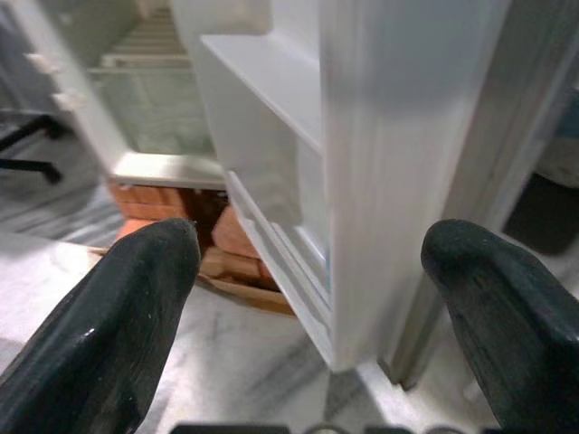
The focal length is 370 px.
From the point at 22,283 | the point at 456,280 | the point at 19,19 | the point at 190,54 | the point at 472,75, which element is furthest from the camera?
the point at 22,283

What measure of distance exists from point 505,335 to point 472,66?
0.658 feet

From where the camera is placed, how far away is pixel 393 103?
0.223 metres

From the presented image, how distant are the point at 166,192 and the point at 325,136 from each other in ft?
2.522

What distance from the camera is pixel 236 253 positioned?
2.741 feet

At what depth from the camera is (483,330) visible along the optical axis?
0.250 feet

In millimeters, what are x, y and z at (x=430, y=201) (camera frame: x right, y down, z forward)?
(110, -14, 292)

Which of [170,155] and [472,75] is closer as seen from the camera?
[472,75]

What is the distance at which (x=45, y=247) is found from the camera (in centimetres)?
108.1

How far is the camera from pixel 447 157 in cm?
26.4

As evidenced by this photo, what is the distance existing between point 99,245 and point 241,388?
2.009 ft

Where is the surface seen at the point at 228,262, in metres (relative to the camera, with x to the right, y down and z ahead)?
(-0.152, 0.105, 0.871)

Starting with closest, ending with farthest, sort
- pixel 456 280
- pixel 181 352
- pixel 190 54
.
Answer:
pixel 456 280 → pixel 190 54 → pixel 181 352

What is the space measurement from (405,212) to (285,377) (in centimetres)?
61.2

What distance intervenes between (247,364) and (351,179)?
67.3 cm

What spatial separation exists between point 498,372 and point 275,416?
2.520 feet

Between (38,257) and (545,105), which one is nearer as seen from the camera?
(545,105)

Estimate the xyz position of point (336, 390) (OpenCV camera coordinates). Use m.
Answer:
(0.091, 0.358, 0.761)

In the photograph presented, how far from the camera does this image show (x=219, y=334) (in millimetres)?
865

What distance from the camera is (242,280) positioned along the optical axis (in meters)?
0.900

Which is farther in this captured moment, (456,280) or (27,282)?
(27,282)

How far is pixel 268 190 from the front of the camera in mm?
580

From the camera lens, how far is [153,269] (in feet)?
0.236
